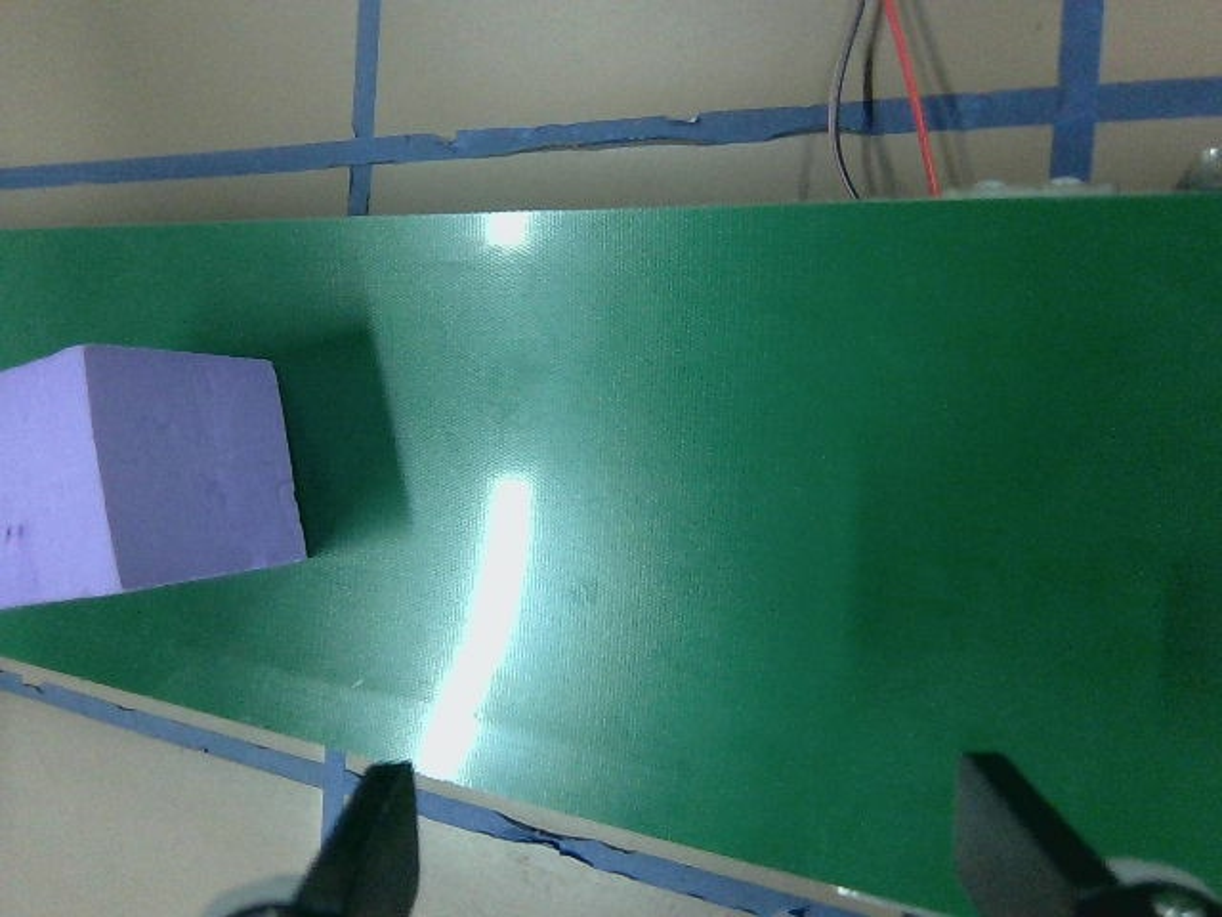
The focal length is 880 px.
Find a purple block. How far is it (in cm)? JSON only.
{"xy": [146, 472], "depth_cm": 21.2}
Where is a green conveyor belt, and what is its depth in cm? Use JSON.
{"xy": [718, 520], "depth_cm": 20.4}
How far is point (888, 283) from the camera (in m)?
0.187
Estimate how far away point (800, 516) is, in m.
0.197
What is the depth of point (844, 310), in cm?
19.1
